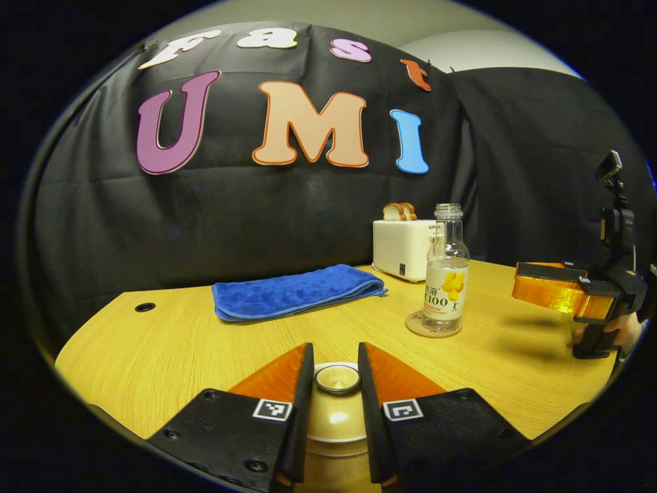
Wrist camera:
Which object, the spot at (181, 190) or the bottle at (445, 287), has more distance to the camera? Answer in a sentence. Of the spot at (181, 190) and the bottle at (445, 287), the one farther from the camera is the spot at (181, 190).
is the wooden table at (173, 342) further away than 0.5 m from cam no
